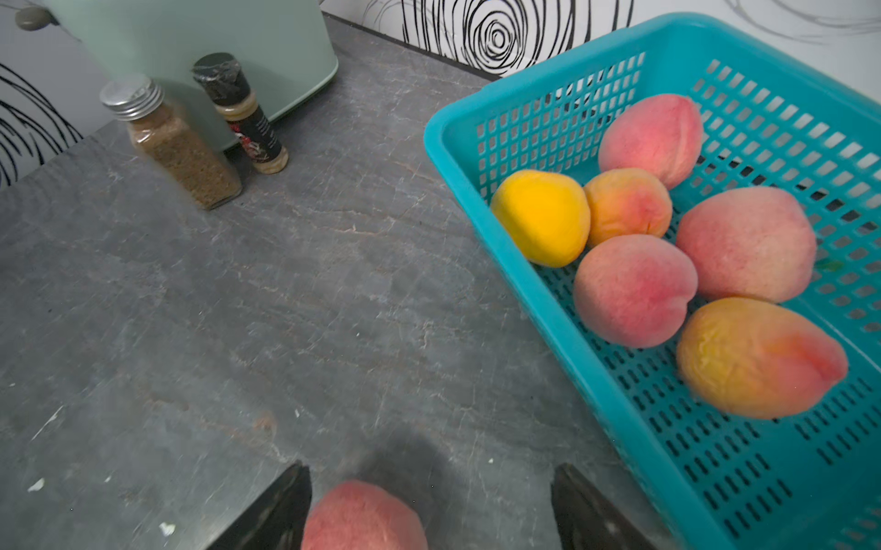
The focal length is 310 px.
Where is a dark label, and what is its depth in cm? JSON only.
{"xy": [255, 134], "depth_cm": 32.0}
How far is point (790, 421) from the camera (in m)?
0.211
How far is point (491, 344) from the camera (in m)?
0.254
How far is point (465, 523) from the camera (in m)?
0.203
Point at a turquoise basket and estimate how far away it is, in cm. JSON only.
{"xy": [744, 484], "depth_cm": 19.9}
